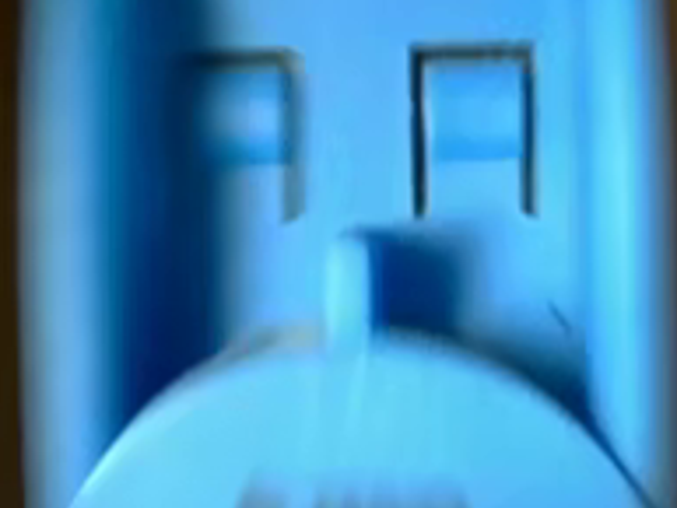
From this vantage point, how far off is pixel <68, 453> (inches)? 3.7 in from the camera.
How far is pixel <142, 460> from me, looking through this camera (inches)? I'd say 3.5 in.
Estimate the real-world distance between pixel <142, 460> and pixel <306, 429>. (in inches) It comes to 0.5 in.
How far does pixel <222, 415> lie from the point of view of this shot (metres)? I'd estimate 0.088 m.
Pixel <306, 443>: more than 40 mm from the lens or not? yes
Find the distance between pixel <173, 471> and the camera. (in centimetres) Around 8.8 cm.
